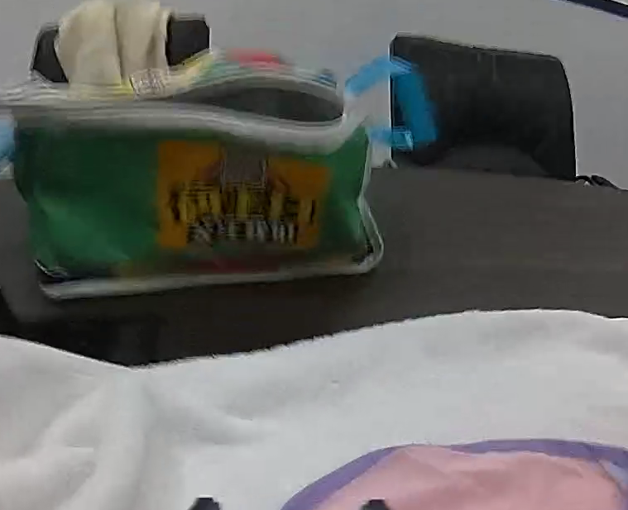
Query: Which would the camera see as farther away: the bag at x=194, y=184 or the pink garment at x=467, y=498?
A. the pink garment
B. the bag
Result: B
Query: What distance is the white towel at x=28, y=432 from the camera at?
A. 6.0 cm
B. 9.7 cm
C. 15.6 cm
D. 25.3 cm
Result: D
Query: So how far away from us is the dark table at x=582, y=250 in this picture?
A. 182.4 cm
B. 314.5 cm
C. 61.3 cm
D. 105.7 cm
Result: C
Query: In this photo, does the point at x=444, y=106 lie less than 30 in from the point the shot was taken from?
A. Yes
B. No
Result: B
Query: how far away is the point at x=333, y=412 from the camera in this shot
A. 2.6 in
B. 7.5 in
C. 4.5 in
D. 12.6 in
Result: D
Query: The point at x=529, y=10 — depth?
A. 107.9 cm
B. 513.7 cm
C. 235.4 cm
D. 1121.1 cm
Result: C
